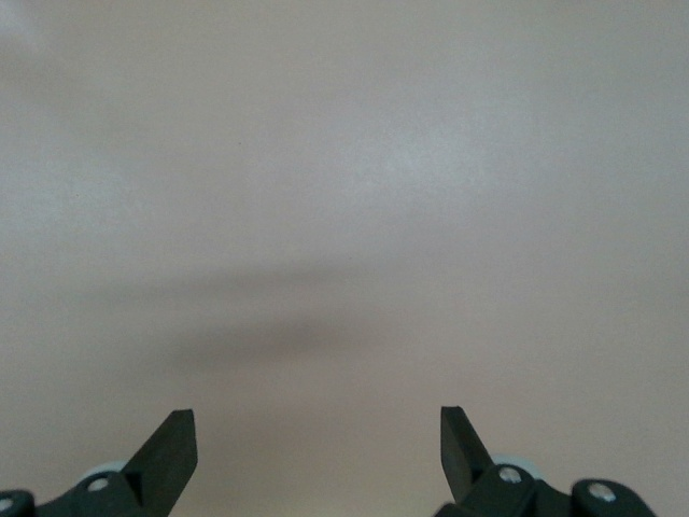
The distance between the lens and point (293, 211) is 59.9 cm.
The distance between the lens and point (433, 430) is 63.7 cm.
The distance between the lens and point (552, 229) is 59.8 cm.
